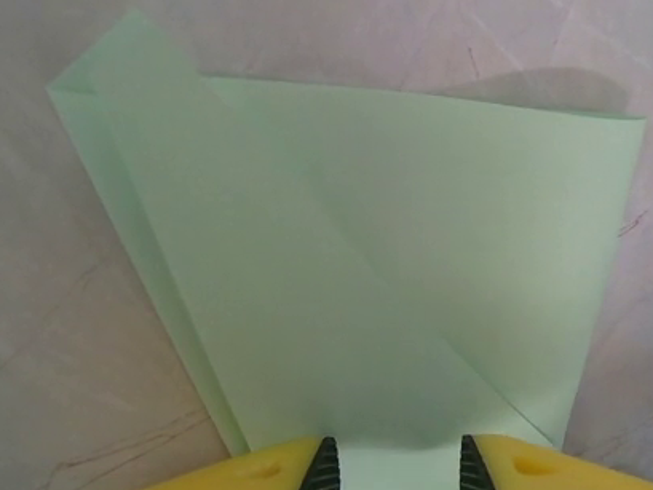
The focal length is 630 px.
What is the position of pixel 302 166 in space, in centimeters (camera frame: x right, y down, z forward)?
(-0.3, -0.9, 7.6)

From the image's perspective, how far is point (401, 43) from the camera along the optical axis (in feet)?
0.250

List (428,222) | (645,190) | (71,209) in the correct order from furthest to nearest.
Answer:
(645,190)
(428,222)
(71,209)

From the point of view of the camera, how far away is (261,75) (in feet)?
0.230

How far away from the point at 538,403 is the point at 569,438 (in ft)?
0.054

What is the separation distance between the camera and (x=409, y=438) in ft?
0.329

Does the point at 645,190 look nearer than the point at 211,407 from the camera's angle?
No

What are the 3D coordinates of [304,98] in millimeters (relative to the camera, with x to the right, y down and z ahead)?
(-2, -17, 73)

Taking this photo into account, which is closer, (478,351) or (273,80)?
(273,80)

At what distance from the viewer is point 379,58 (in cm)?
7.6

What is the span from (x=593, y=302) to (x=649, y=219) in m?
0.019

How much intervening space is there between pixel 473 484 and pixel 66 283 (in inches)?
2.28

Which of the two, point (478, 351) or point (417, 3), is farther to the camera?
point (478, 351)

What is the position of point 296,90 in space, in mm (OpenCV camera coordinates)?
(-3, -18, 72)

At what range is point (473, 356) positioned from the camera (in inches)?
3.97

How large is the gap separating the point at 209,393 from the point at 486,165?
0.049m

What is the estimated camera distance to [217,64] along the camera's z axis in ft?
0.222

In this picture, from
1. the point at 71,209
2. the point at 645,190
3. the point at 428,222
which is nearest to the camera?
the point at 71,209

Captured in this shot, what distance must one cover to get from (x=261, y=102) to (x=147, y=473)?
48 millimetres

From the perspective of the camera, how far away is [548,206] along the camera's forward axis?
98mm

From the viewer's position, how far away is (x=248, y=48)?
68mm

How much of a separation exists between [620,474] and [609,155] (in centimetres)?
5.2

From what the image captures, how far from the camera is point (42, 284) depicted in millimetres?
68
